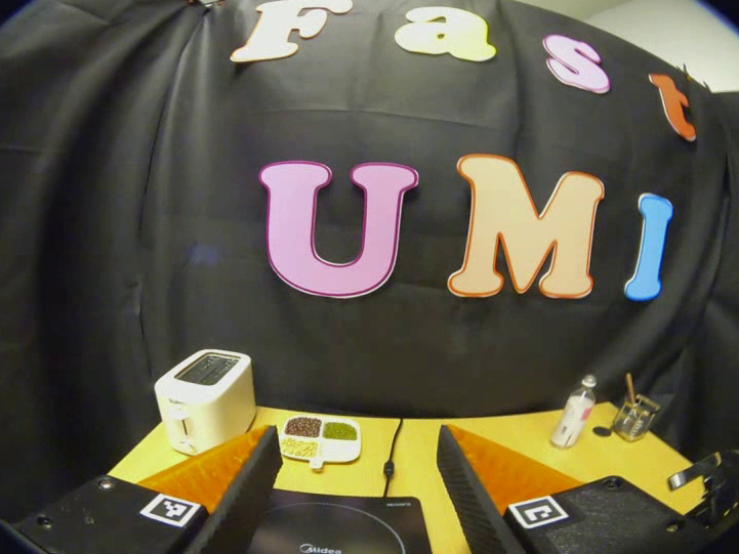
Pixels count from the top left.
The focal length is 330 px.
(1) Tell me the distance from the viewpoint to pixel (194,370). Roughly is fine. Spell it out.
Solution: five hundred seventeen millimetres
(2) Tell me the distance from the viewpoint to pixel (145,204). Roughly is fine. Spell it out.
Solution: five hundred eighty-eight millimetres
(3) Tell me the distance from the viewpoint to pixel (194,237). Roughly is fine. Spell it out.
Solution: six hundred ten millimetres
